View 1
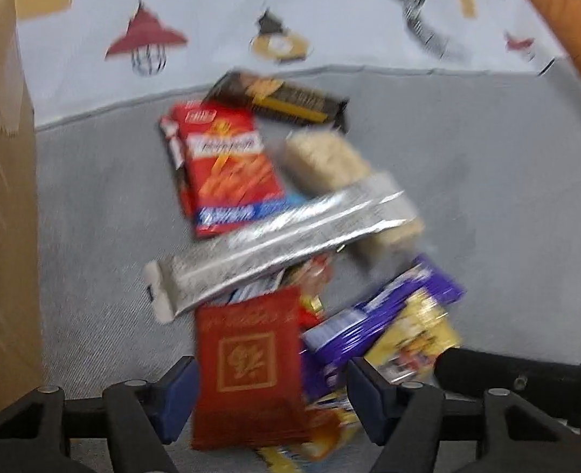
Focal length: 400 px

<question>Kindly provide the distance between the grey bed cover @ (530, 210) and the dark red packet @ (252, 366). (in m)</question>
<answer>0.293 m</answer>
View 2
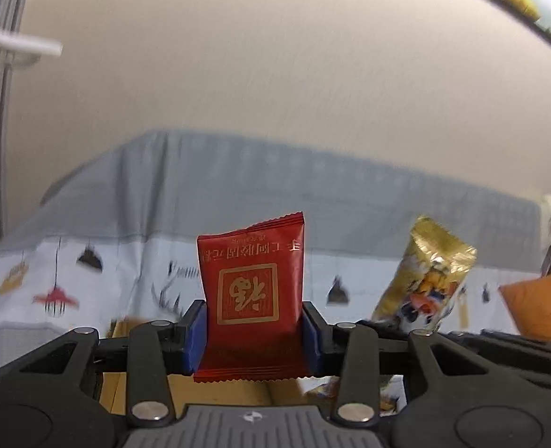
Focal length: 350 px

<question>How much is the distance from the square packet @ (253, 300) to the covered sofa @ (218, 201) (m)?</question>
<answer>0.667 m</answer>
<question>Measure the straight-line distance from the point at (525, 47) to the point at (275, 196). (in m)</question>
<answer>1.269 m</answer>
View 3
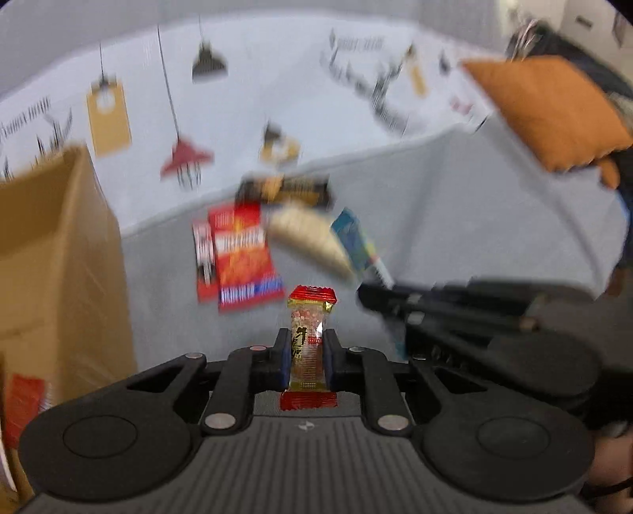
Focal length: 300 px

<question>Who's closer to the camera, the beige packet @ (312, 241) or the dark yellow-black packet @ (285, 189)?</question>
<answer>the beige packet</answer>
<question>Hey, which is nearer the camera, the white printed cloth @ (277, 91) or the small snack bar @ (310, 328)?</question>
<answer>the small snack bar</answer>
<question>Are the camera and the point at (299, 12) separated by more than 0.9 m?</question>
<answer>no</answer>
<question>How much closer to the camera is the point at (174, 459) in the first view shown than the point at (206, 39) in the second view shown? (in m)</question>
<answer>0.705 m</answer>
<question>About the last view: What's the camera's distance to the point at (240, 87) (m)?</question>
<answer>0.387 m</answer>
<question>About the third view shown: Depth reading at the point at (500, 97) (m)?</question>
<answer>0.572 m</answer>
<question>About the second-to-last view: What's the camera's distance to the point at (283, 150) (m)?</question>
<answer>0.870 m</answer>
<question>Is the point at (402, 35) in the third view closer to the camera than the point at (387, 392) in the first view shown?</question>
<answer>no</answer>
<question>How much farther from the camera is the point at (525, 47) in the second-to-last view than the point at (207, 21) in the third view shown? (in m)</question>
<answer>0.720 m</answer>
